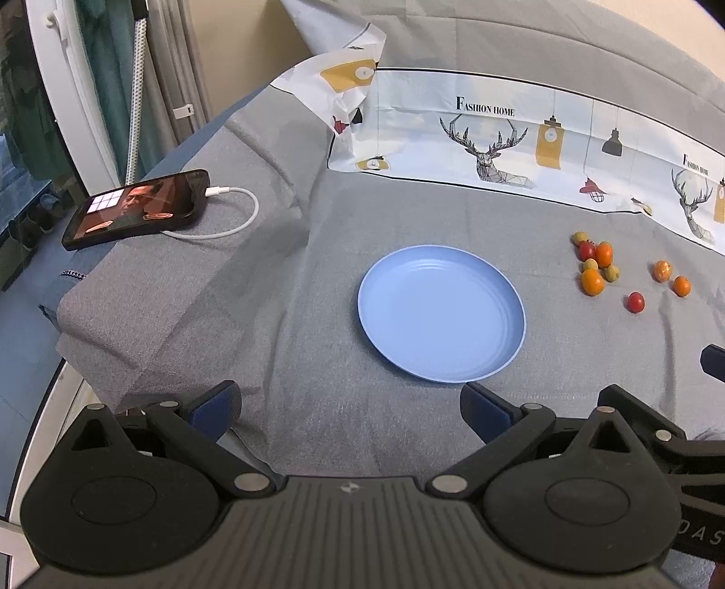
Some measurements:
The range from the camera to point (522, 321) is three hundred forty-eight millimetres.
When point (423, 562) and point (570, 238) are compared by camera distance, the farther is point (570, 238).
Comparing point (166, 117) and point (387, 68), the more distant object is point (166, 117).
